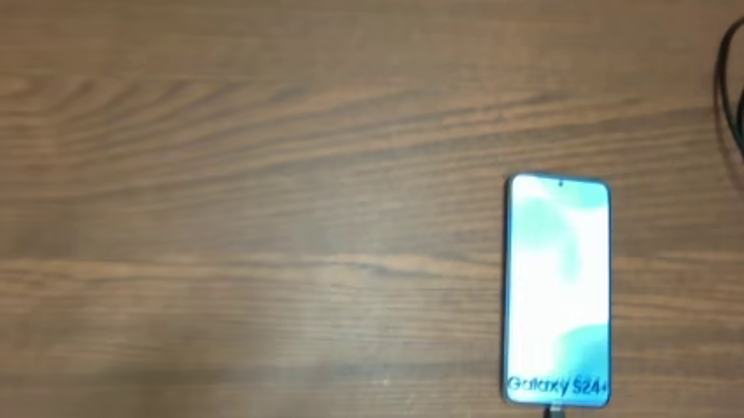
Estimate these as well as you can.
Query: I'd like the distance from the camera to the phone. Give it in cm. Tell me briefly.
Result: Roughly 39.9 centimetres.
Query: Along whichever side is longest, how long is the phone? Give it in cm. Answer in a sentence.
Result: I'd say 15.9 centimetres.
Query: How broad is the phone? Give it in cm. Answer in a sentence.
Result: I'd say 7.4 centimetres.
